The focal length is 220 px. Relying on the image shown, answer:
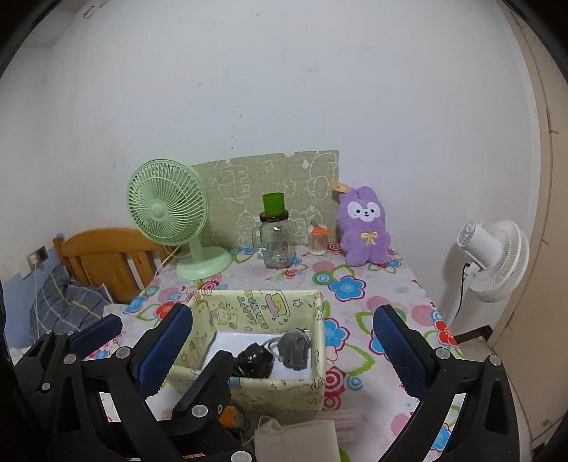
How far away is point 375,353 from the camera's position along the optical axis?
28.8cm

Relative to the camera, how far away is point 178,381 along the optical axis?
19.6 cm

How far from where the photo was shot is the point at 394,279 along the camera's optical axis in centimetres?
45.6

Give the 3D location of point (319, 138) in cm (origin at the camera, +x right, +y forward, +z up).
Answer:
(10.2, 54.8, 28.9)

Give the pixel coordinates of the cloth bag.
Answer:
(296, 441)

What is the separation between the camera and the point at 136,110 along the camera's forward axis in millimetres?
515

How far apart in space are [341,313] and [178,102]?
0.72 metres

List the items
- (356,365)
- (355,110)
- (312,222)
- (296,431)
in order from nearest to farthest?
(296,431) < (356,365) < (355,110) < (312,222)

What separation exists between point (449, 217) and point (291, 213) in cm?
55.4

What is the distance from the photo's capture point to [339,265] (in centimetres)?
54.3

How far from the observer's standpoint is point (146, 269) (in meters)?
0.74

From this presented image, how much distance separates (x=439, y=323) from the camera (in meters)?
0.31

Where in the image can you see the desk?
[359, 306]

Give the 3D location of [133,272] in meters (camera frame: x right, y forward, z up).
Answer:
(-0.644, 0.783, -0.126)

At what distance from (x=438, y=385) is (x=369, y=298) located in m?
0.39

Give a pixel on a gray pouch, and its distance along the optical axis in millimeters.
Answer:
(294, 349), 264 millimeters

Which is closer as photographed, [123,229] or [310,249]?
[310,249]

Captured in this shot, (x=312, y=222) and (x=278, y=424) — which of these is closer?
(x=278, y=424)

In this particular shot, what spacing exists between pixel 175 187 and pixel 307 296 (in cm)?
34.0

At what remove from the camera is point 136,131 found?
54.9cm
